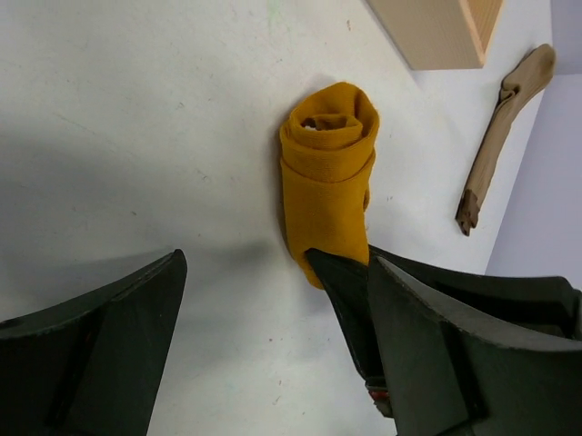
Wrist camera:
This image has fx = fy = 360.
In terms of depth, which comes first from the camera: the roll at x=329, y=182 or pixel x=486, y=170? Answer in a sentence.
=> From the camera's viewpoint, the closer of the roll at x=329, y=182 and pixel x=486, y=170 is the roll at x=329, y=182.
Which object, pixel x=416, y=411 or pixel x=396, y=51, has more distance to the camera? Answer in a sentence.
=> Comparing pixel x=396, y=51 and pixel x=416, y=411, the more distant object is pixel x=396, y=51.
please estimate depth for pixel x=82, y=268
Answer in a sentence.
=> Along the camera's viewing axis, pixel x=82, y=268 is 134 mm out.
Tell me which of pixel x=478, y=409 and pixel x=453, y=18 is more distant from the lens. Answer in a sentence.
=> Of pixel x=478, y=409 and pixel x=453, y=18, the one farther from the camera is pixel x=453, y=18.
